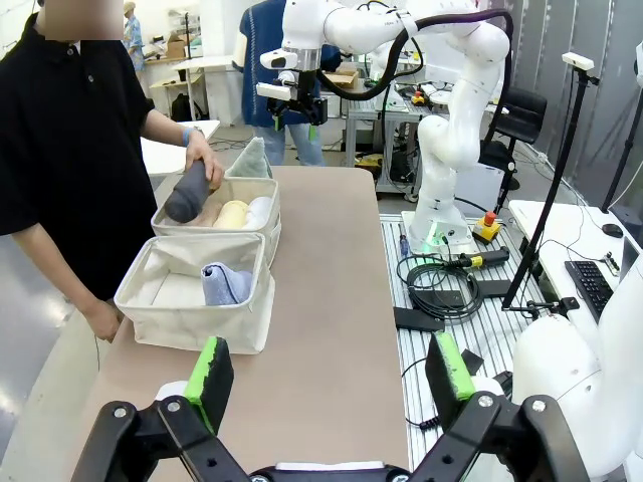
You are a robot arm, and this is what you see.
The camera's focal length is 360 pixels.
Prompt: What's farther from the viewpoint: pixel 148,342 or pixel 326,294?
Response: pixel 326,294

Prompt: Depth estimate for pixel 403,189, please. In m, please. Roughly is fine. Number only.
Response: 2.84

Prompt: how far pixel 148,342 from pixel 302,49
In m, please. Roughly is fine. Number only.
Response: 0.69

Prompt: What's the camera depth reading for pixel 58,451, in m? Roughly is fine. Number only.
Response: 1.16

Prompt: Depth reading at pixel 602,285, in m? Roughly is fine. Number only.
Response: 0.90

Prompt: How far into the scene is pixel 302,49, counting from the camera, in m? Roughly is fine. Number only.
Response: 0.69

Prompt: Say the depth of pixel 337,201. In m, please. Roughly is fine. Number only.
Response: 1.10

